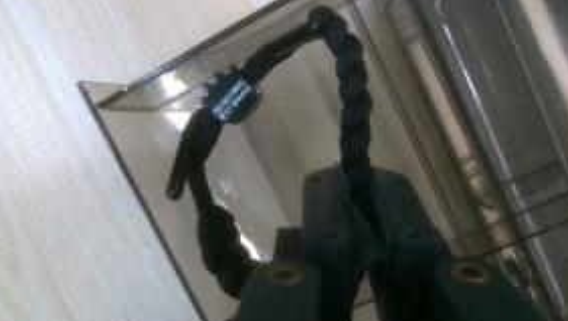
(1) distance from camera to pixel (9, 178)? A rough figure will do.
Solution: 7 inches
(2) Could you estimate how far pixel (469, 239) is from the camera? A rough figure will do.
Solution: 6 inches
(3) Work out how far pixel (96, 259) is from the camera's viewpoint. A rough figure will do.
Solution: 7 inches
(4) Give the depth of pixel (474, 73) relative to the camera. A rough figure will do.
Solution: 6 inches
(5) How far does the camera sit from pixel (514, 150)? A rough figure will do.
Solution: 6 inches
